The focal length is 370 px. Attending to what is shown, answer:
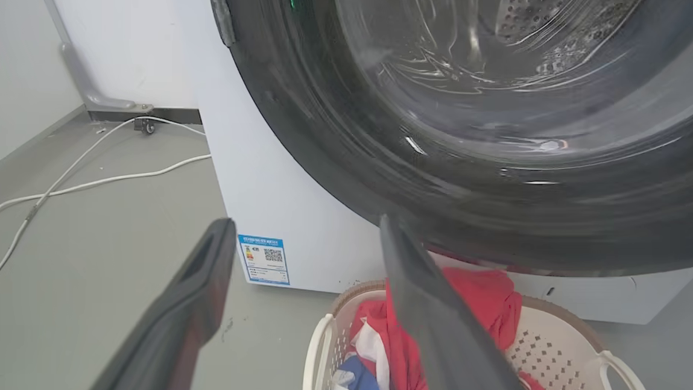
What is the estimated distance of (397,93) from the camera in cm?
38.3

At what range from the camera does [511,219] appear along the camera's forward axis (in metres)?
0.373

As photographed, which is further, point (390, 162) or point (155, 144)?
point (155, 144)

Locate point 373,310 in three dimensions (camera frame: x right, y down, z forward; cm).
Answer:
(3.0, 13.4, 42.3)

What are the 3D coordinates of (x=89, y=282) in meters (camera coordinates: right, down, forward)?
(-0.476, 0.162, 0.639)

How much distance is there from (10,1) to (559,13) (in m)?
1.139

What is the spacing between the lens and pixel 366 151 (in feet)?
1.199

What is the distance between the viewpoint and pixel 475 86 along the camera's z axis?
0.389 m

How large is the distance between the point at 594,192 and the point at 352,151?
22.8 cm

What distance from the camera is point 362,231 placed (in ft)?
1.575

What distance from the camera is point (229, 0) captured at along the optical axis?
290 millimetres

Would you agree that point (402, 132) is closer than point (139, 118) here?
Yes

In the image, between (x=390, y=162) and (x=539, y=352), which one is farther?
(x=539, y=352)

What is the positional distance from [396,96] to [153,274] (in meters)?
0.546

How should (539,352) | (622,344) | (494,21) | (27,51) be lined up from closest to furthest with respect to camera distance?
(494,21) → (539,352) → (622,344) → (27,51)

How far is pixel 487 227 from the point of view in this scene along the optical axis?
1.248 feet

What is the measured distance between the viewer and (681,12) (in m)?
0.310

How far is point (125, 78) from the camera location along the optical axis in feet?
3.367

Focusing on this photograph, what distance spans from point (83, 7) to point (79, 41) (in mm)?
102

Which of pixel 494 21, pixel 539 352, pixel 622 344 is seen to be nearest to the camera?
pixel 494 21

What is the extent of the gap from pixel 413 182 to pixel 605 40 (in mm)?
219

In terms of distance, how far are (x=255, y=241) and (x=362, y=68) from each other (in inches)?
11.51

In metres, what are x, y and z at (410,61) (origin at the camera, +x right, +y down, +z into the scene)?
(0.063, -0.135, 0.376)
